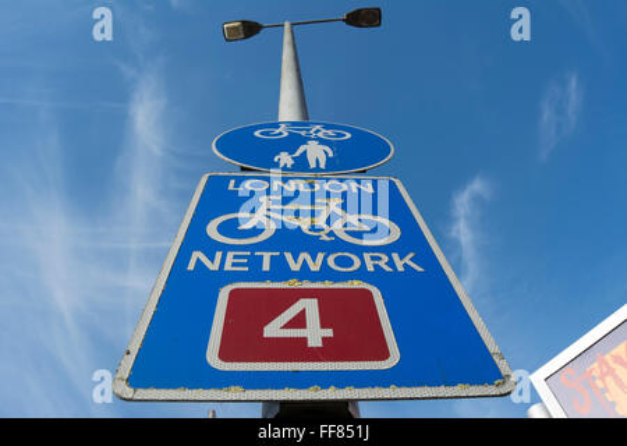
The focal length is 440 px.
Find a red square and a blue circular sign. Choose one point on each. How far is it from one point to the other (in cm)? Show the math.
Red square: at (301, 328), depth ≈ 41.0 cm
Blue circular sign: at (304, 148), depth ≈ 77.1 cm
Gap in the image plane ≈ 22.7 cm
Depth gap = 77.1 - 41.0 = 36.1 cm
Distance = √(gap in the image plane² + depth gap²) = √(22.7² + 36.1²) = 42.6 cm
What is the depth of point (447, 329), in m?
0.430
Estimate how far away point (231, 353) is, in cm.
38.7
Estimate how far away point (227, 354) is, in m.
0.385
